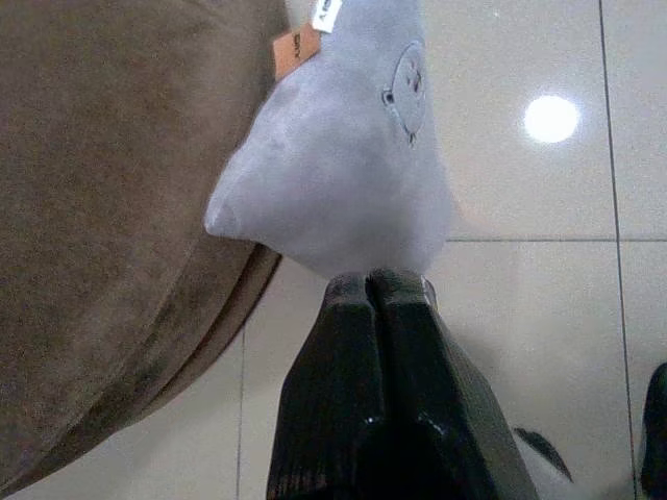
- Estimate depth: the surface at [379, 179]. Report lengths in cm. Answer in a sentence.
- The z-distance from the camera to the surface at [379, 179] is 36.0 cm.
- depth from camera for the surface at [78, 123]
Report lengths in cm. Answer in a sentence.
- The surface at [78, 123] sits 32.3 cm from the camera.
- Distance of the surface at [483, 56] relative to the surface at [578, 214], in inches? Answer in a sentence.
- The real-world distance between the surface at [578, 214] and the surface at [483, 56] is approximately 11.1 in.
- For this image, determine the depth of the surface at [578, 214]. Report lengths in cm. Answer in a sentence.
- The distance from the camera to the surface at [578, 214] is 62.1 cm.
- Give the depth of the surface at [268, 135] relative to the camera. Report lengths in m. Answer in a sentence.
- The distance from the camera to the surface at [268, 135] is 0.303 m.
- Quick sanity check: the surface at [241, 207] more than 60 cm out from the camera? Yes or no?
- no
